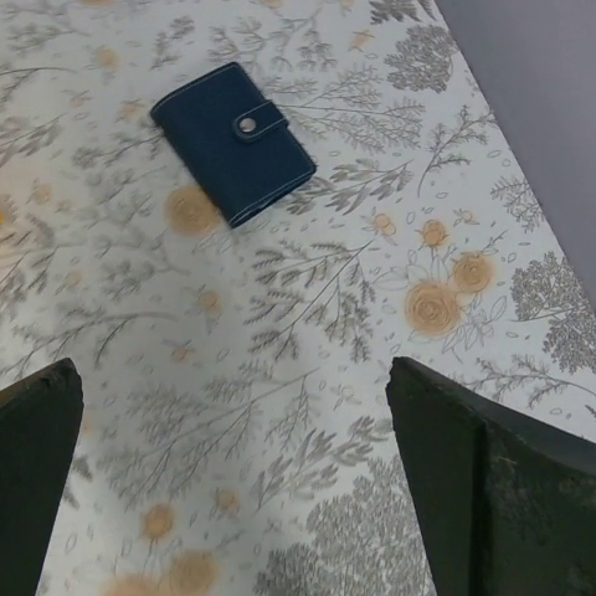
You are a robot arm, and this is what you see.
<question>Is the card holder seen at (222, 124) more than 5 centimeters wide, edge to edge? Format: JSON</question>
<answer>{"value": true}</answer>
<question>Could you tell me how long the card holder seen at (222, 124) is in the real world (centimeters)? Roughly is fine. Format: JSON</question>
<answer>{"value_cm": 11}</answer>
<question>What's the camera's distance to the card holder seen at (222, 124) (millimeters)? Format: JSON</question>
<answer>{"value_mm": 376}</answer>
